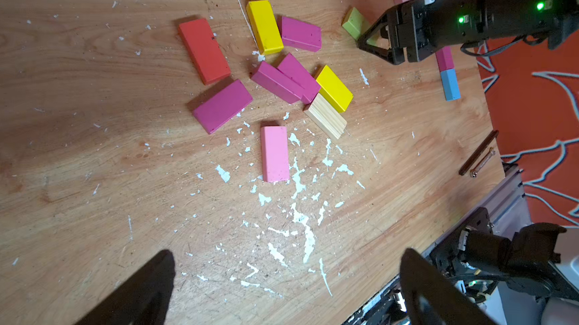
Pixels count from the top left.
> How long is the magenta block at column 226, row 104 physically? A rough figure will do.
6 centimeters
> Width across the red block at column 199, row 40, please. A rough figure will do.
3 centimeters
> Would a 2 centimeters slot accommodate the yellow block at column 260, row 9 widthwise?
no
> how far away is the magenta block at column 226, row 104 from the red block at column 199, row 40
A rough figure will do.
7 centimeters
